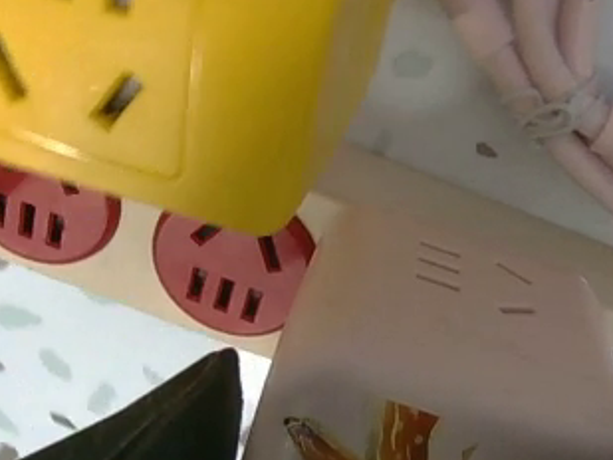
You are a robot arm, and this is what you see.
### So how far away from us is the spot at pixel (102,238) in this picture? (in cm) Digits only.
17.6

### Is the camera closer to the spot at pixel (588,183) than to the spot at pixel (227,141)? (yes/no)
no

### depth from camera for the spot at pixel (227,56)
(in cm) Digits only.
8.9

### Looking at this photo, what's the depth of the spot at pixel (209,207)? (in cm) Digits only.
9.9

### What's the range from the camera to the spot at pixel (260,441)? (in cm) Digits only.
11.1

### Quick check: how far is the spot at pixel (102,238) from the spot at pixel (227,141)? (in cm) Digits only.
8.9

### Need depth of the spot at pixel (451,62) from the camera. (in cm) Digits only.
16.9

